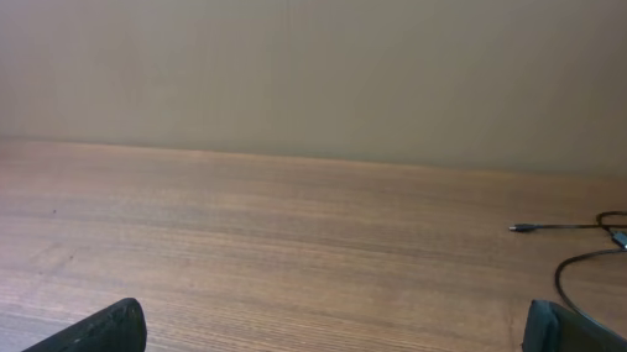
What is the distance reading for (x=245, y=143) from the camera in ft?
2.286

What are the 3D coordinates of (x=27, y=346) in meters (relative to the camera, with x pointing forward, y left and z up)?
(0.338, 0.229, -0.138)

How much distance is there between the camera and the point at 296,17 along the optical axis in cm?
58.3

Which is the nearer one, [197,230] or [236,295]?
[236,295]

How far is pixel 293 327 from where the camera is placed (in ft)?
1.104

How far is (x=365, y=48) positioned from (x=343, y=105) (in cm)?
9.3

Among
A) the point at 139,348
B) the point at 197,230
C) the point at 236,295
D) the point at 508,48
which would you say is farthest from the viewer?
the point at 508,48

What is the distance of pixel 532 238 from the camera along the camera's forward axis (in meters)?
0.425

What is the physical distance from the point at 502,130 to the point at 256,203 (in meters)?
0.370

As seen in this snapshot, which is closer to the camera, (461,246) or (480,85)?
(461,246)

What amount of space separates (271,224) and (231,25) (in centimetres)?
32.2

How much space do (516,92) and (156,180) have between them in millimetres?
537

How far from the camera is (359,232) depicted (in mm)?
457

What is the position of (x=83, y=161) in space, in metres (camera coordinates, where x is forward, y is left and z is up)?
(0.693, 0.382, 0.025)

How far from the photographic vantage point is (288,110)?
650 millimetres

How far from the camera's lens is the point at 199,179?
60.5 cm

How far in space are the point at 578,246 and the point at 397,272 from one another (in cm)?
20.2

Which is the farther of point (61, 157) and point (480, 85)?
point (61, 157)

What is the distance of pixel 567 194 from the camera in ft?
1.670

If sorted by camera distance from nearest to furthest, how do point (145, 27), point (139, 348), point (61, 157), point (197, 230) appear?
point (139, 348) < point (197, 230) < point (145, 27) < point (61, 157)

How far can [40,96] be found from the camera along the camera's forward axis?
76.4cm

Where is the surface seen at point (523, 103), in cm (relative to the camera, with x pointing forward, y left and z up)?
(54.9, -30.0, 10.4)

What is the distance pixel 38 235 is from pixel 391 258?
0.410 m
